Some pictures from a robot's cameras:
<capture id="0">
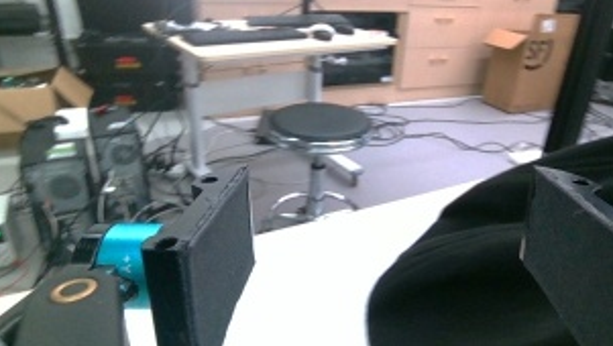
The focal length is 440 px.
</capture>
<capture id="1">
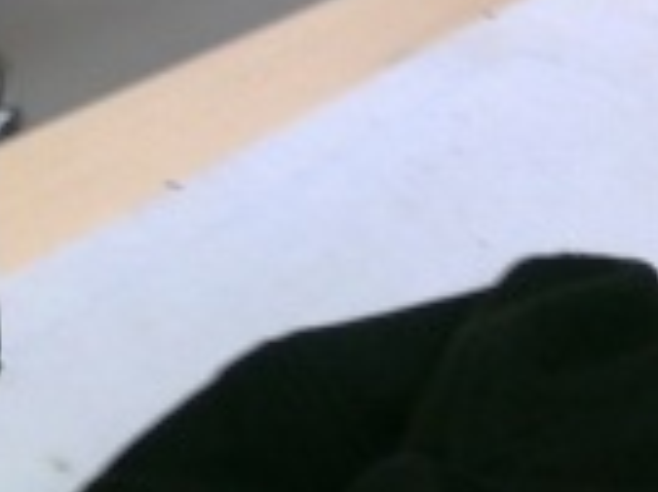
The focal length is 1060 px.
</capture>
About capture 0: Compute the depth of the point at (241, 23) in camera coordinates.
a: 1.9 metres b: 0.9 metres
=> a
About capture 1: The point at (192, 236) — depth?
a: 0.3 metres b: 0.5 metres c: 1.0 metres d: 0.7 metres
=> a
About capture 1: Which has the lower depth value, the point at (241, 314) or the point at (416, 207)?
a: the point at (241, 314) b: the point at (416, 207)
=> a
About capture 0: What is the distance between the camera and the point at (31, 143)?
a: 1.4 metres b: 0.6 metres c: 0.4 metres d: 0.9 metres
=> a
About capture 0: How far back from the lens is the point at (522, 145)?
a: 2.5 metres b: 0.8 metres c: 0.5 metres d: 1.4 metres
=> a
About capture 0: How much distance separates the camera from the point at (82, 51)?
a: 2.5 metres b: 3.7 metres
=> a
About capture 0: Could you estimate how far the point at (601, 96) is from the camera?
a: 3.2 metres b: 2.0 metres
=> a
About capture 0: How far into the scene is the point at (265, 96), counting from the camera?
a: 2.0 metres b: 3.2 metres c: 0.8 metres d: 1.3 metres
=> a
